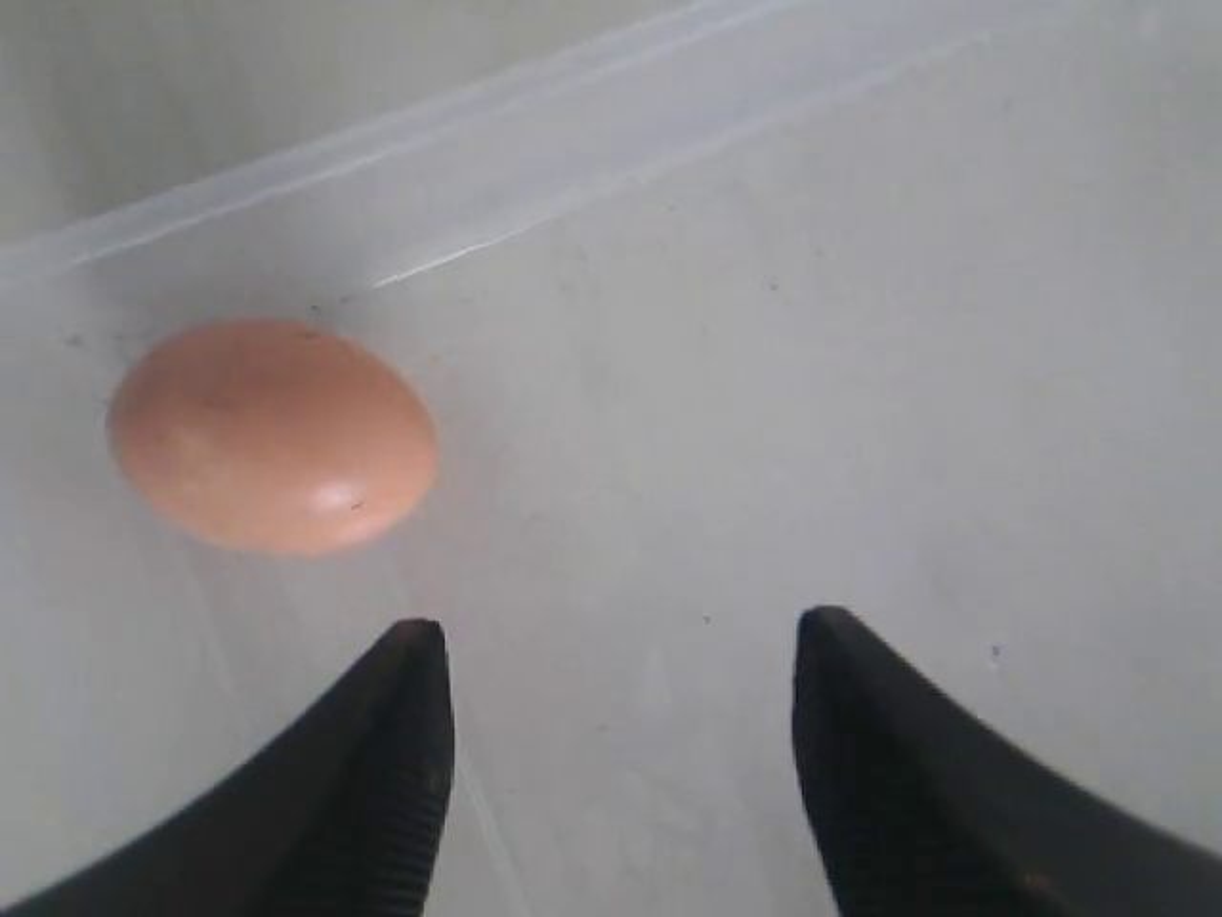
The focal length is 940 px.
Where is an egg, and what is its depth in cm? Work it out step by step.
Pixel: (273, 434)
Edges: (109, 437), (436, 437)
Size in pixels = 436 - 109 = 327 px
Actual size ≈ 5.6 cm
Depth = focal length * actual size / size in pixels = 940 * 5.6 / 327 = 16.1 cm
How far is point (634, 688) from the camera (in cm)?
21.0
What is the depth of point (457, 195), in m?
0.213
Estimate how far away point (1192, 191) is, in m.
0.233
